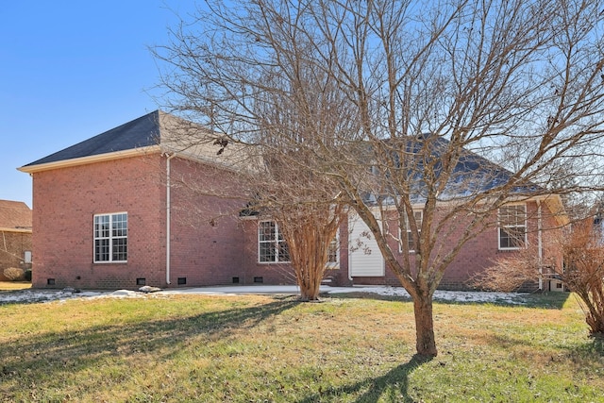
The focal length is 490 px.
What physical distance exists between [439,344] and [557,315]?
436 cm

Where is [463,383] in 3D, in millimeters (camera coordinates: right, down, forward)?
(1593, 1793, 4797)

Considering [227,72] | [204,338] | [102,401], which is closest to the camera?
[102,401]

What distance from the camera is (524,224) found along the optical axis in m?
7.75

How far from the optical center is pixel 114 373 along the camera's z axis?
18.1 ft

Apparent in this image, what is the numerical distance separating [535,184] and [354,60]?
294 centimetres

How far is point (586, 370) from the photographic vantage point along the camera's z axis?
5.32m

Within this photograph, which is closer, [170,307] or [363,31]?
[363,31]

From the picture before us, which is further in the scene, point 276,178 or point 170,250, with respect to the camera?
point 170,250

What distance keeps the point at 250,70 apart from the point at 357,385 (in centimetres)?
382

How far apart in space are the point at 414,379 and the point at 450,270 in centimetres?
1199

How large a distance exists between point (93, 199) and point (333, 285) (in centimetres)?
946

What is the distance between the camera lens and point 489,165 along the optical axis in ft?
18.2

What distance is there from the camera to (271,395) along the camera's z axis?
15.2 feet

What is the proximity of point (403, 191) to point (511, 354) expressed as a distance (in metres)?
2.66

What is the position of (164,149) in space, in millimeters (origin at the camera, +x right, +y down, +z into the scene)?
(-2874, -1087, 10203)

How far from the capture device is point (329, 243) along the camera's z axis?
37.9 ft

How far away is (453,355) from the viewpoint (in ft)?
19.4

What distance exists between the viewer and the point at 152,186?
658 inches

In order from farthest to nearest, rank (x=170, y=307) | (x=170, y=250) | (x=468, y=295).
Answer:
(x=170, y=250), (x=468, y=295), (x=170, y=307)

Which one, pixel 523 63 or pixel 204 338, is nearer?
pixel 523 63

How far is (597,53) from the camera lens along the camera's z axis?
4.79 meters

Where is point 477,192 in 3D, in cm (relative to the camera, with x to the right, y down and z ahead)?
(205, -11, 571)
